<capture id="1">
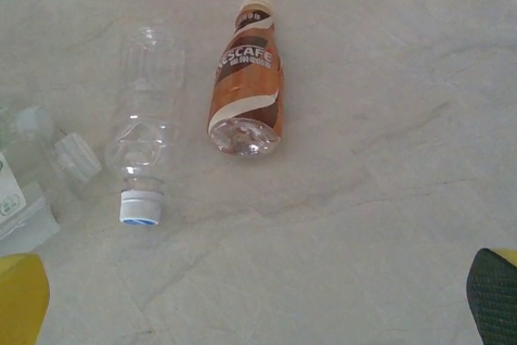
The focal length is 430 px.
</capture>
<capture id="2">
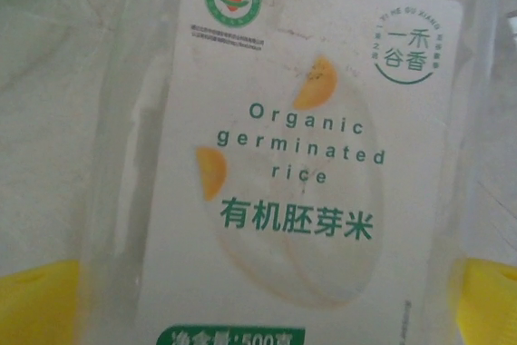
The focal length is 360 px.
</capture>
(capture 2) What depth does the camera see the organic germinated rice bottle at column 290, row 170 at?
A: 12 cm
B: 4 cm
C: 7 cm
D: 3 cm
C: 7 cm
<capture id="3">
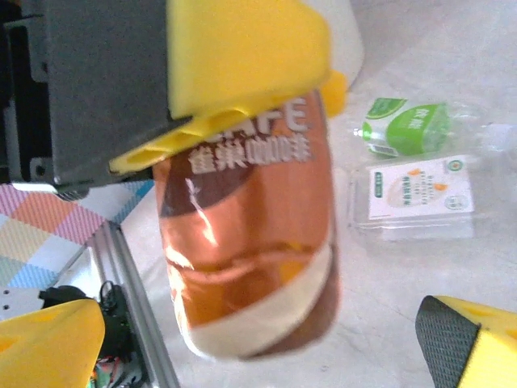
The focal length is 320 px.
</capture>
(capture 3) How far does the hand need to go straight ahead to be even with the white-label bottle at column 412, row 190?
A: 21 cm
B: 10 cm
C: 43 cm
A: 21 cm
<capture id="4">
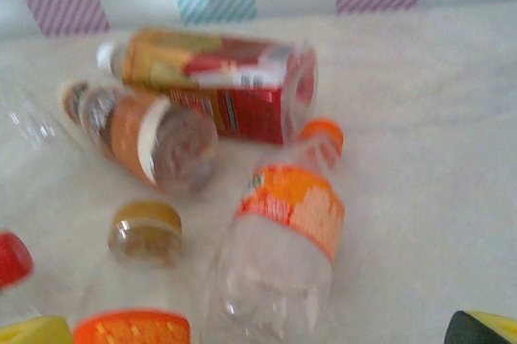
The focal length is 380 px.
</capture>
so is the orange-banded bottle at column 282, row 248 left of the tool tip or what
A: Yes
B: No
B: No
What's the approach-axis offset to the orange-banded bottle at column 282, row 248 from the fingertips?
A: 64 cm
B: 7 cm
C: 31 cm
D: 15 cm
B: 7 cm
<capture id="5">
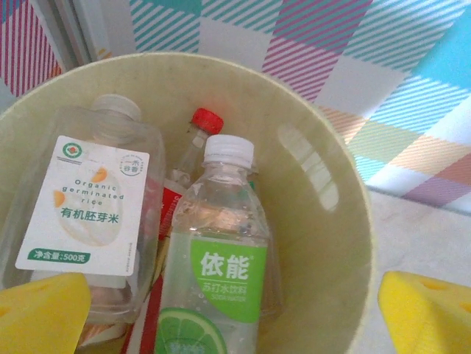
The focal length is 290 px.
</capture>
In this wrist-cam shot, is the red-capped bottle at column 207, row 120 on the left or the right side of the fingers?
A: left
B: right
A: left
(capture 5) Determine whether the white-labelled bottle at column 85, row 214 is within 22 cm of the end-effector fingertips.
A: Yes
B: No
A: Yes
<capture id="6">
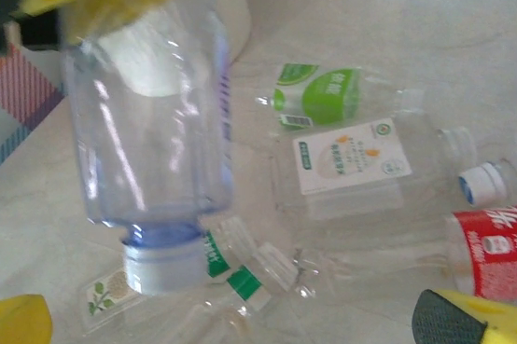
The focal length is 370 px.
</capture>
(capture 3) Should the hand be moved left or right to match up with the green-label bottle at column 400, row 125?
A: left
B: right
B: right
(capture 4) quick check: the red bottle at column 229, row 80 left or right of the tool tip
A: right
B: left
B: left
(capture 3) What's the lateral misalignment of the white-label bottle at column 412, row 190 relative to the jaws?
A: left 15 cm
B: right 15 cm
B: right 15 cm
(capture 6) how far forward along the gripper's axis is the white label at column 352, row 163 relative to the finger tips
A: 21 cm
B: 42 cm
A: 21 cm
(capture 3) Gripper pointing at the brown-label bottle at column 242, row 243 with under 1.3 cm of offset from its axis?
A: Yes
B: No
B: No
